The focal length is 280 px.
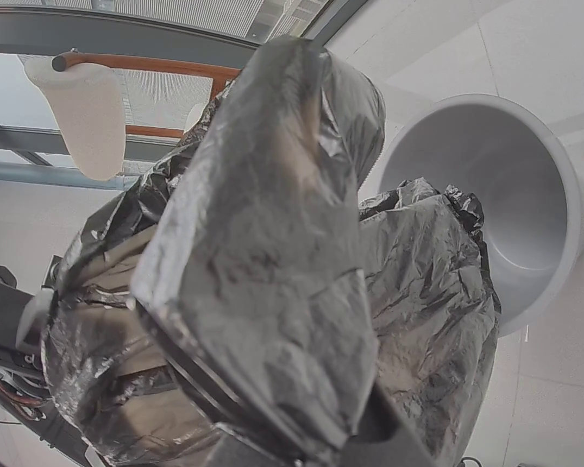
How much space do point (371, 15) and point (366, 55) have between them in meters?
0.13

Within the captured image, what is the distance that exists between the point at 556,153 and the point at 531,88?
281 millimetres

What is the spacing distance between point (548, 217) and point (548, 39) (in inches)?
10.63

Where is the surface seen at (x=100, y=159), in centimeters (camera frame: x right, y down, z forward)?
(-52.3, -18.0, 67.3)

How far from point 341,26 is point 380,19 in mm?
199

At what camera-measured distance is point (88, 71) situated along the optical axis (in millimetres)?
382

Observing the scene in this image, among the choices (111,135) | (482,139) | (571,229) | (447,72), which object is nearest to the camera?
(571,229)

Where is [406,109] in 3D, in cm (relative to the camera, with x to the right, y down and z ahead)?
(24.7, -26.3, 54.3)

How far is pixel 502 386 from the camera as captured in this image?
35.2 cm

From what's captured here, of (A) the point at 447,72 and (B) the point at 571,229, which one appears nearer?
(B) the point at 571,229

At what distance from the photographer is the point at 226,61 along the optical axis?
3.125ft

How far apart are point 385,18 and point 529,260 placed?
65.6 centimetres

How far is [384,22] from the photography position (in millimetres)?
573

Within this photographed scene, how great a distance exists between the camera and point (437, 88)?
461mm

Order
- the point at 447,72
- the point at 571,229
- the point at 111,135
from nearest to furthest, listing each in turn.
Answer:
1. the point at 571,229
2. the point at 447,72
3. the point at 111,135

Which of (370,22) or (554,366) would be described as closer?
(554,366)

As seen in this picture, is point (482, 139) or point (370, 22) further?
point (370, 22)

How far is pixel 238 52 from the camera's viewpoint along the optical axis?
94.8 cm

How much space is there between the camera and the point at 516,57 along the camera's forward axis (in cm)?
30.7

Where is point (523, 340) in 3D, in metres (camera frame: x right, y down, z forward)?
(0.334, 0.172, 0.333)

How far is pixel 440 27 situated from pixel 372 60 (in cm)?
22.5

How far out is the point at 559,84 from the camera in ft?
0.84

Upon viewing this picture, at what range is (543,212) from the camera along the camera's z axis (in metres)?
0.29
